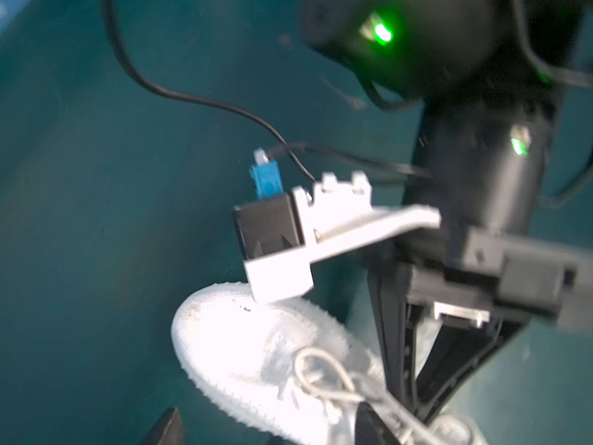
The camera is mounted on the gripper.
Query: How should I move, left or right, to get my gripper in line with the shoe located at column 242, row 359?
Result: Left, judging by the image.
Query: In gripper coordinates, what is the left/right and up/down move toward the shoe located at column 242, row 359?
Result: Move 1.4 cm to the left and 7.1 cm down.
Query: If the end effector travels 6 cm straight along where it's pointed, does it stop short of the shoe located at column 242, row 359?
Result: yes
